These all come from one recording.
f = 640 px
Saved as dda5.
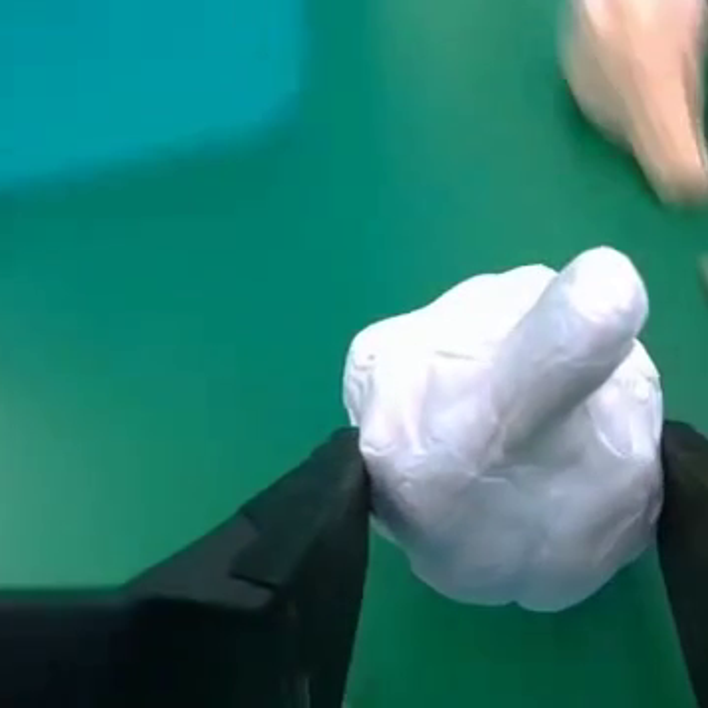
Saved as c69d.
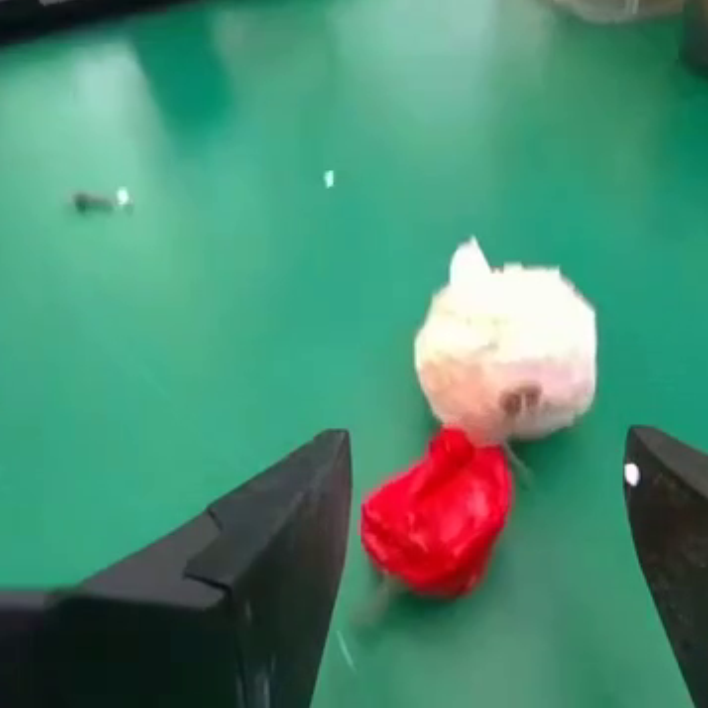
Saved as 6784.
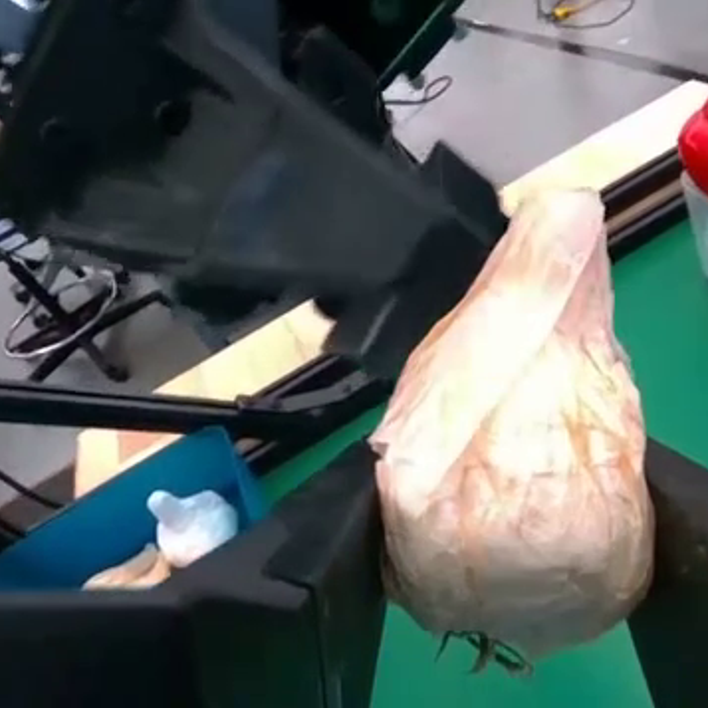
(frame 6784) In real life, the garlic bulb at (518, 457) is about 59 mm long.
